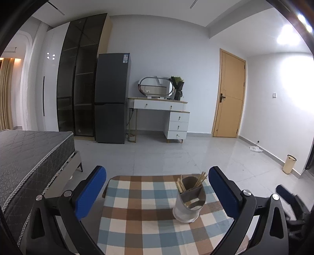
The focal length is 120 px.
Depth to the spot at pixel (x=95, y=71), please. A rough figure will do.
149 cm
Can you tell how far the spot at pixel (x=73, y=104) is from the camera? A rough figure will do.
162 cm
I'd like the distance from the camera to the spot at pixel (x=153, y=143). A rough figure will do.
202 cm
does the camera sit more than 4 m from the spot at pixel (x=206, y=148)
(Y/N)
N
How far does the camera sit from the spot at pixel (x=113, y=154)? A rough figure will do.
156 cm
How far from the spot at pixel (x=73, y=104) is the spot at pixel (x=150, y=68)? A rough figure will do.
152 cm
